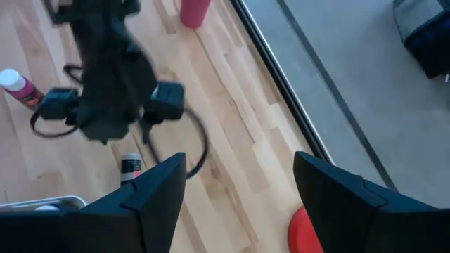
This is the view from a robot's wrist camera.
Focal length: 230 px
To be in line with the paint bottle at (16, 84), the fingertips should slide 0.318 metres left.
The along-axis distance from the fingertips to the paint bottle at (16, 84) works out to 0.238 metres.
